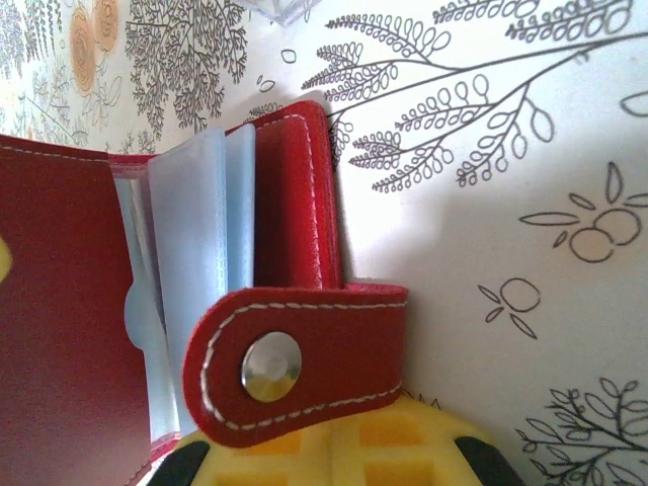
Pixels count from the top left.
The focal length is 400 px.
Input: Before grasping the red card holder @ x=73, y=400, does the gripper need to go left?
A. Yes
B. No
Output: A
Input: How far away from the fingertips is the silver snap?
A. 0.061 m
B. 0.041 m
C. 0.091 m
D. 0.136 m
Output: B
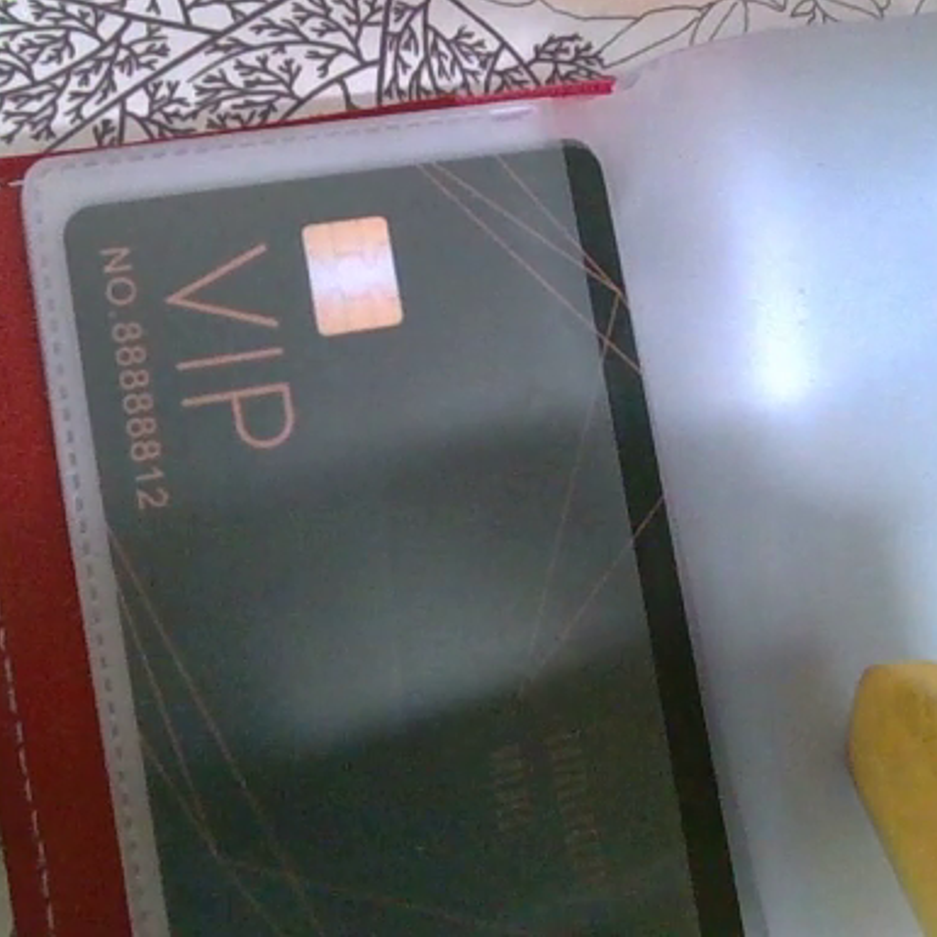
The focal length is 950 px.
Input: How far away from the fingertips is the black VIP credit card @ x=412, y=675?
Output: 0.006 m.
